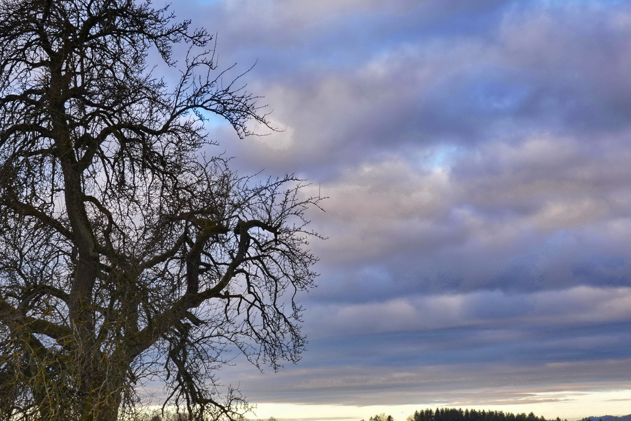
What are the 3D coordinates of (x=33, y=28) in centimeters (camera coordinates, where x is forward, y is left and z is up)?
(1832, 772, 496)

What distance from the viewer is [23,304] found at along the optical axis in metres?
16.2

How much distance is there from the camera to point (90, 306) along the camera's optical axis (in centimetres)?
1516

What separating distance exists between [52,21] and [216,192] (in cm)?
644

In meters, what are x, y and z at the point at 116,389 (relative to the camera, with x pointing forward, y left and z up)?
(14.19, 4.33, -3.88)

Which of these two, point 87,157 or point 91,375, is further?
point 87,157

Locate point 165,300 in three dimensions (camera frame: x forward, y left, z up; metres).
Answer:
(16.68, 3.78, -2.25)

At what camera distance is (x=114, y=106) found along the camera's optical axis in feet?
61.6

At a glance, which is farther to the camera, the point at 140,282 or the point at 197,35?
the point at 197,35

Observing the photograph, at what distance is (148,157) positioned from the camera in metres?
19.4

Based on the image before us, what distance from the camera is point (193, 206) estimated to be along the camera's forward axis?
1879 centimetres

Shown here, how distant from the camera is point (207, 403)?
62.7 ft

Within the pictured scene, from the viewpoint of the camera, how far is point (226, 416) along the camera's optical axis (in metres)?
18.8

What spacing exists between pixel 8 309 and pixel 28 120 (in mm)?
5537

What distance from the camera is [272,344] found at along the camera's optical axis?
67.2 feet

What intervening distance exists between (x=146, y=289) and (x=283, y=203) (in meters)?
4.97

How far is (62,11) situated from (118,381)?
10.2 meters

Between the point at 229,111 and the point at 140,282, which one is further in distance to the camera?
the point at 229,111

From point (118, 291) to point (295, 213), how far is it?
568cm

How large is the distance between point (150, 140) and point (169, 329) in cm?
572

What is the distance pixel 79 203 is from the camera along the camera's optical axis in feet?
59.1
